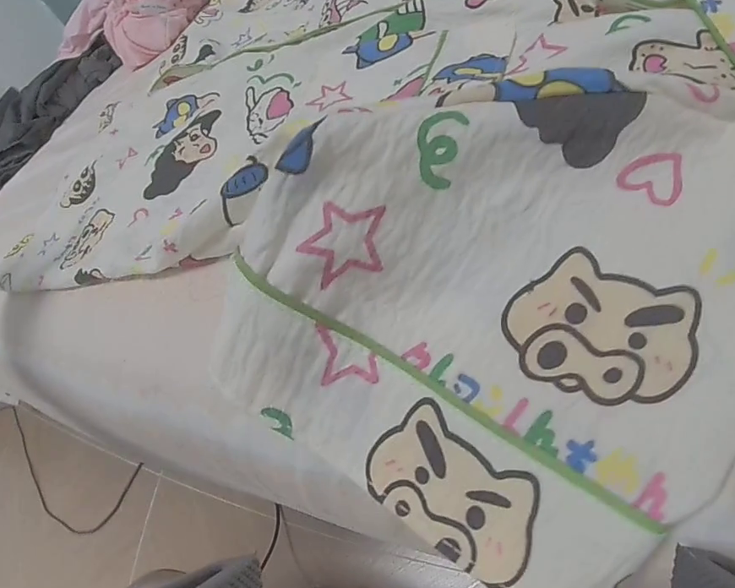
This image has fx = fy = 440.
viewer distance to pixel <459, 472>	9.8 cm
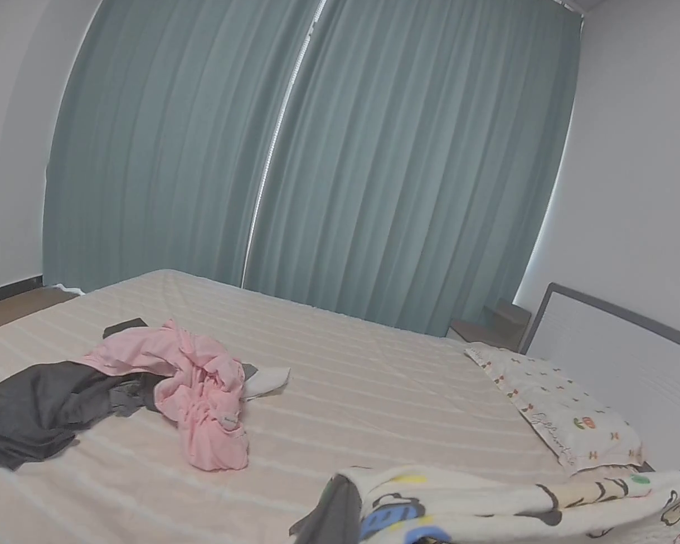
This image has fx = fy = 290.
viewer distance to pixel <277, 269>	163.0 cm
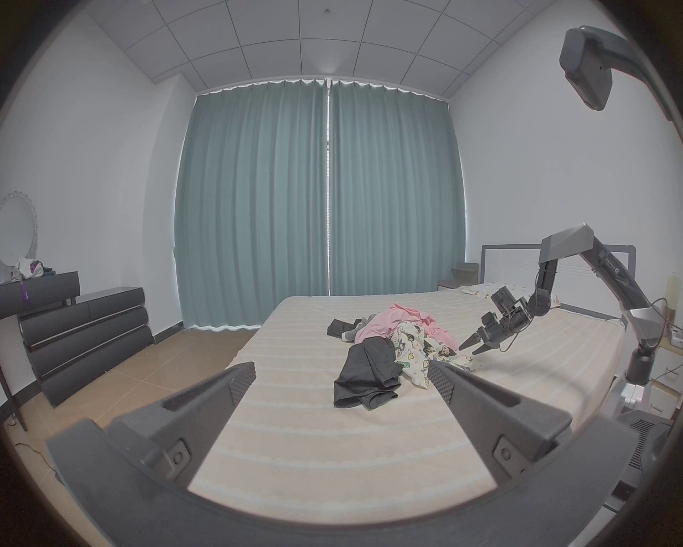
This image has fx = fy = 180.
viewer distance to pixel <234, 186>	160.1 cm
